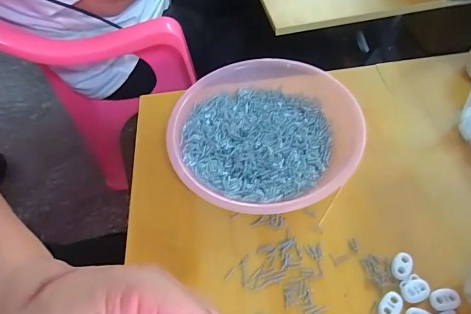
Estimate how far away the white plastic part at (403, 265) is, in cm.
29.3
